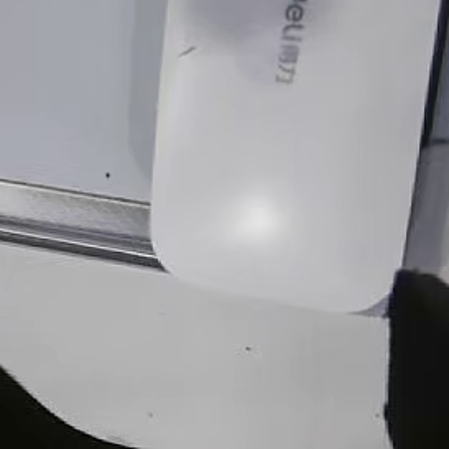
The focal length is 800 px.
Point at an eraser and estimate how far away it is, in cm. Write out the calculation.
Position in the image: (308, 40)
Edges: (167, 22), (431, 57)
Span in pixels = sqrt((431 - 167)^2 + (57 - 22)^2) = 266 px
Actual span ≈ 6.1 cm
Depth = focal length * actual span / span in pixels = 800 * 6.1 / 266 = 18.3 cm
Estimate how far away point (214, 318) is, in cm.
24.3
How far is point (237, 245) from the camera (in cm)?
19.5
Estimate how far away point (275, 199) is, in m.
0.190
